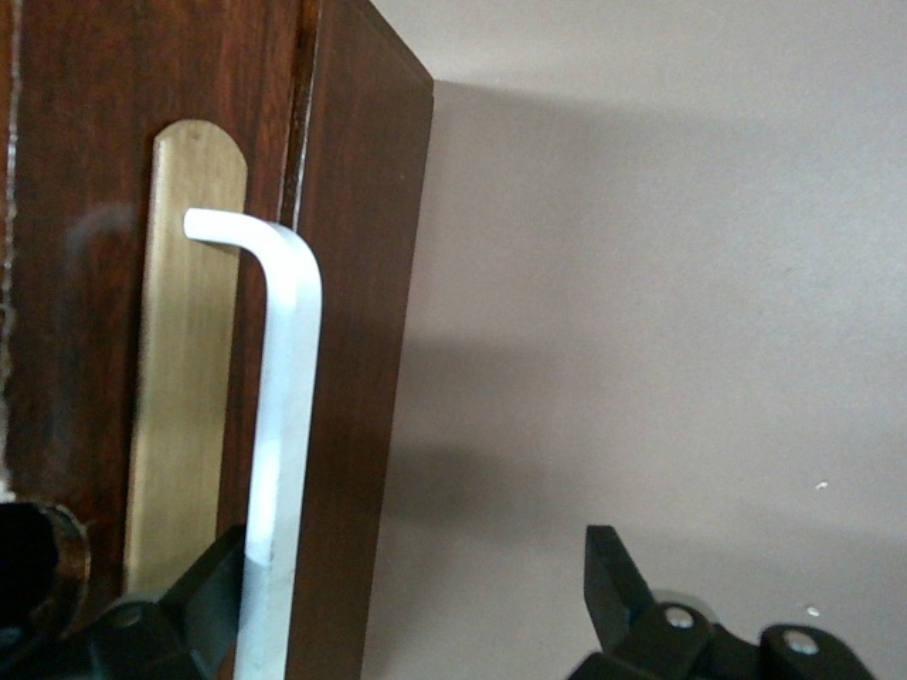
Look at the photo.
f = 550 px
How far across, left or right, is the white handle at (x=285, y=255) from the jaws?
Left by 2.9 centimeters.
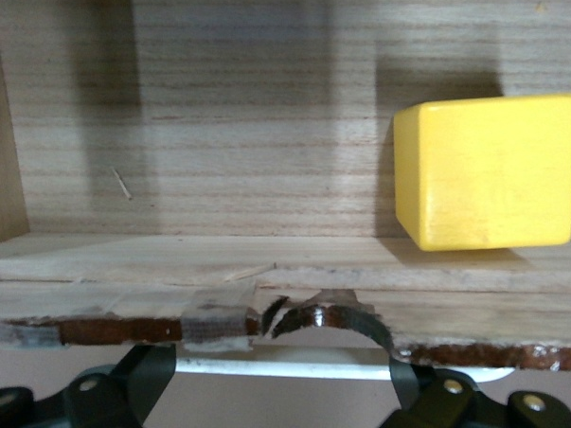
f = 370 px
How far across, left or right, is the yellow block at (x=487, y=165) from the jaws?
Right by 6.8 centimeters.
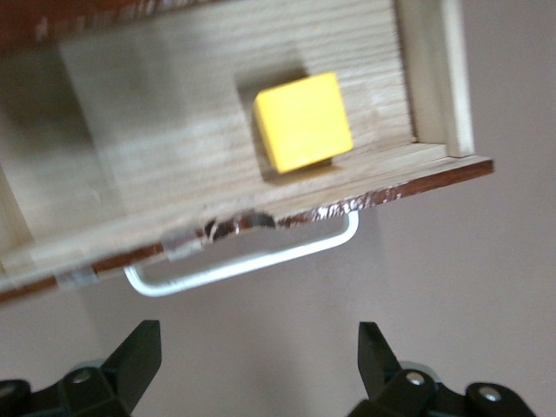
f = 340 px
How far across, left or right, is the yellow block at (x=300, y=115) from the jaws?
Right by 2.2 centimeters.
